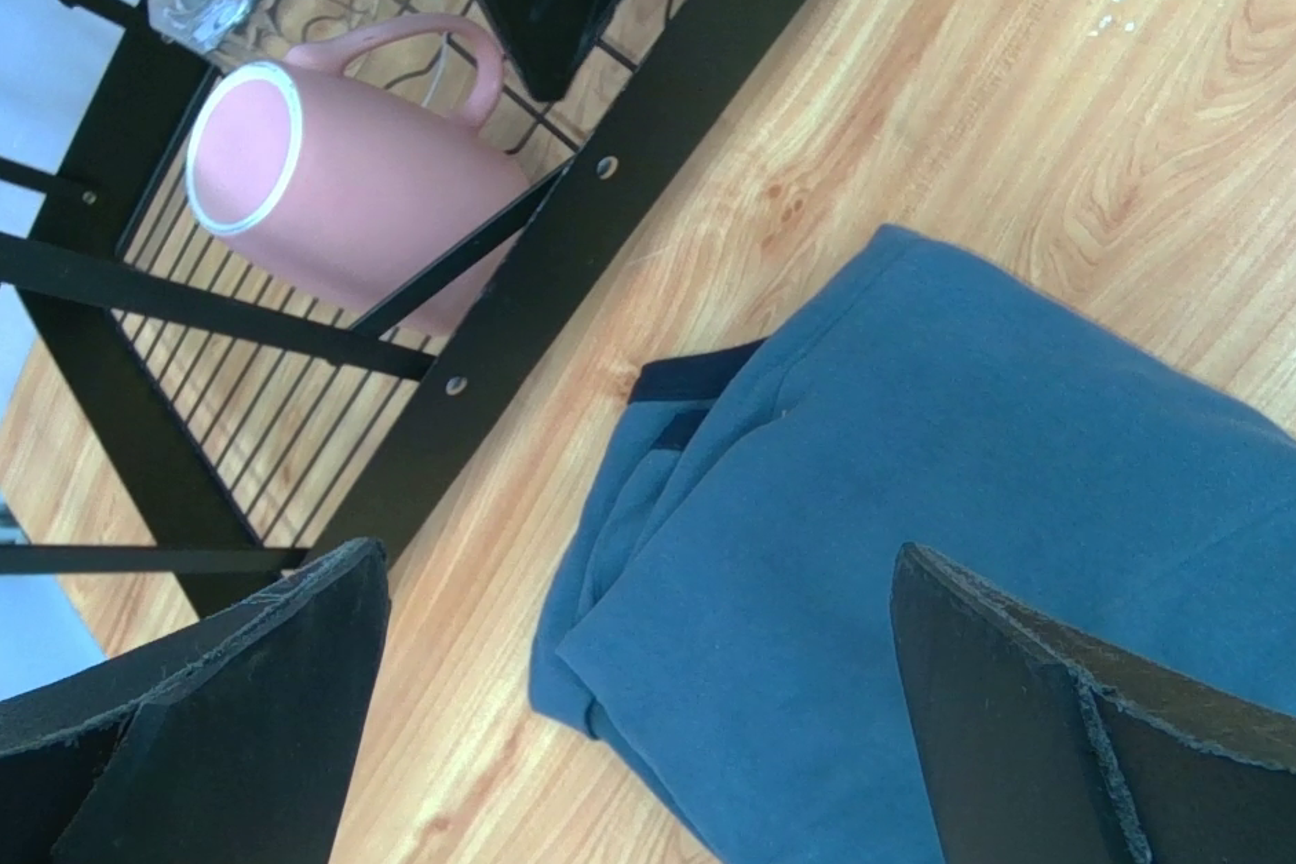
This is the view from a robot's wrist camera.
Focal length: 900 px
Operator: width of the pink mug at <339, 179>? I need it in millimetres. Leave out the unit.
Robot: 104
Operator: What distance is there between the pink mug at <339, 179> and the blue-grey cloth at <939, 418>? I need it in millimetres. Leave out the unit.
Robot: 201
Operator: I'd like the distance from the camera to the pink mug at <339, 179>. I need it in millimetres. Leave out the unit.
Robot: 285
